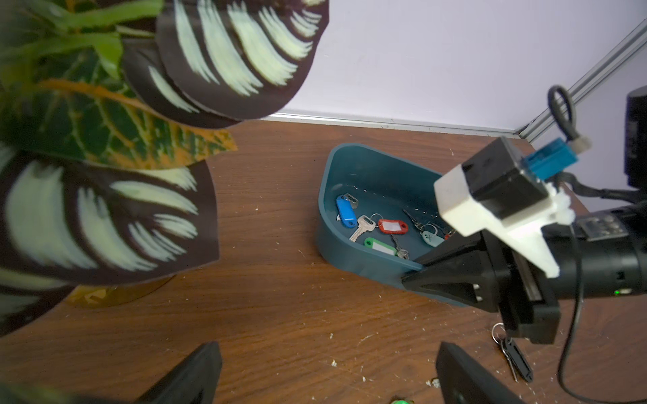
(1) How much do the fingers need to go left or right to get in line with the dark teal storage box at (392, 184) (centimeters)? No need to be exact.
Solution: right by 10 centimeters
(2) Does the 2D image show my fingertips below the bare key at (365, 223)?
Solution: yes
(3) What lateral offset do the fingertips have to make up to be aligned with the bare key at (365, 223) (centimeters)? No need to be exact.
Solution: right by 6 centimeters
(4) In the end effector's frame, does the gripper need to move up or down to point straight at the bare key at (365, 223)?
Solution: down
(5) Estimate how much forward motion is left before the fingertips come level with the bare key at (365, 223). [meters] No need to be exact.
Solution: 0.22 meters
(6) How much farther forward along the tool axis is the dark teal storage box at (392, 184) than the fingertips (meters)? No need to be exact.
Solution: 0.26 meters
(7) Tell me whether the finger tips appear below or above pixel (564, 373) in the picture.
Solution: above
